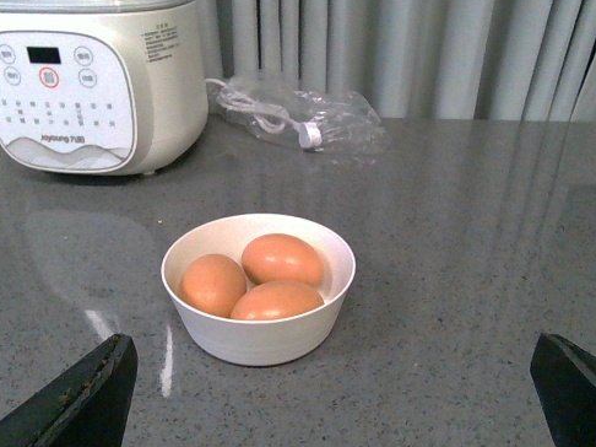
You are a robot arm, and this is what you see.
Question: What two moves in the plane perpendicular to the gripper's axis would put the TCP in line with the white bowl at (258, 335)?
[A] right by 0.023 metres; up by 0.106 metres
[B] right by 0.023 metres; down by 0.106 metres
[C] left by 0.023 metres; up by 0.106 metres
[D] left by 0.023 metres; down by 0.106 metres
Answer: [D] left by 0.023 metres; down by 0.106 metres

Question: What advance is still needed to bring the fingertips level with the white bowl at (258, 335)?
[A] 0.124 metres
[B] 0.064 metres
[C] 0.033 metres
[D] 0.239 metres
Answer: [A] 0.124 metres

